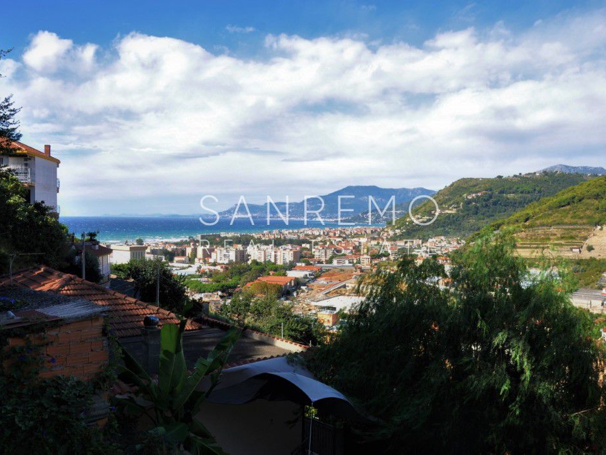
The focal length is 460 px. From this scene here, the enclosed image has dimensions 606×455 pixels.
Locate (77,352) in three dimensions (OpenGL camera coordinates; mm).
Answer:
(-1611, -891, -3328)

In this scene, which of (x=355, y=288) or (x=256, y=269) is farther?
(x=256, y=269)

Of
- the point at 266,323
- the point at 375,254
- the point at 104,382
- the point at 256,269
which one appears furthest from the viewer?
the point at 256,269

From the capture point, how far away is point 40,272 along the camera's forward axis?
24.0 ft

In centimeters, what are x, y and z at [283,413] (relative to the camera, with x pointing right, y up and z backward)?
(-29, -275, -680)

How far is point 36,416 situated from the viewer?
114 inches

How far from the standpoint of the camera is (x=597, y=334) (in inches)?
227

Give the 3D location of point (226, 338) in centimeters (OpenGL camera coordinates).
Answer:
(-77, -113, -470)

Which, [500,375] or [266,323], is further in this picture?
[266,323]

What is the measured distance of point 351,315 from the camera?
7.09 m

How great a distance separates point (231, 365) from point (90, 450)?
11.5 ft

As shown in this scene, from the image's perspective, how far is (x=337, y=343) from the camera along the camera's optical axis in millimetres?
6894

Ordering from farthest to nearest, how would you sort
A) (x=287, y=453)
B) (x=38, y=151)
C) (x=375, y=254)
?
(x=38, y=151) > (x=375, y=254) > (x=287, y=453)

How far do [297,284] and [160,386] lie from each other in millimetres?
48014

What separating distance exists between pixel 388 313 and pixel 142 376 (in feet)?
10.3

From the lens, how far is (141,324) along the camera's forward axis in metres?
8.17

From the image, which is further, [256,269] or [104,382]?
[256,269]

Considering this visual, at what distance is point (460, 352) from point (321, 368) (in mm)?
2103

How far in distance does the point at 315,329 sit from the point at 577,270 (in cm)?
975

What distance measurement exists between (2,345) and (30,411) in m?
0.45

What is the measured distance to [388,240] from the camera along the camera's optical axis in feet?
231

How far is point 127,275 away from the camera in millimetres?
22557

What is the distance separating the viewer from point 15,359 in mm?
3005
